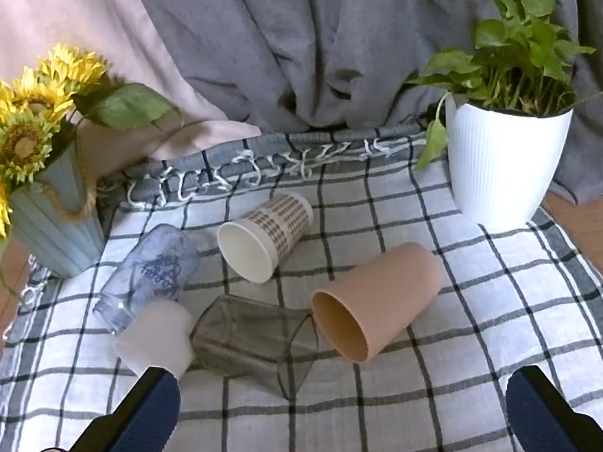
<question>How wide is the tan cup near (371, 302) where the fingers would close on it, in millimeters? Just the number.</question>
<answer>65</answer>
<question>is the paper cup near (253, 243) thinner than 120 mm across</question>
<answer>yes</answer>
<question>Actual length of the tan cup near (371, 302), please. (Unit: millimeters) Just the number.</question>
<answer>120</answer>
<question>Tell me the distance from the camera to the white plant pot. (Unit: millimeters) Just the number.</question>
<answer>390</answer>
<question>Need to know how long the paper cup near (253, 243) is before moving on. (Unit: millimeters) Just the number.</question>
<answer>102</answer>
